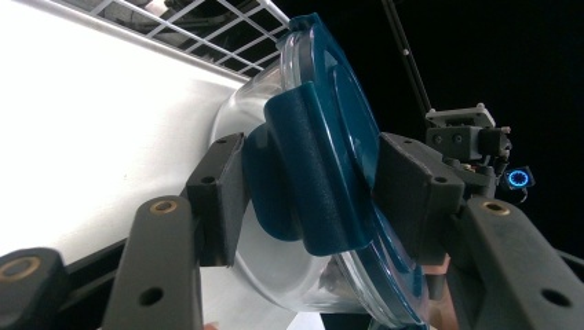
Operator: How far away does the point at (503, 68) sit from the point where this was shot?
Robot: 103.6 cm
Operator: Tell which is farther away: the point at (434, 128) or the point at (214, 219).
Robot: The point at (434, 128)
Operator: Quick one: depth of the blue clip at (313, 180)? Answer "none" if you can't see it.
Robot: 9.5 cm
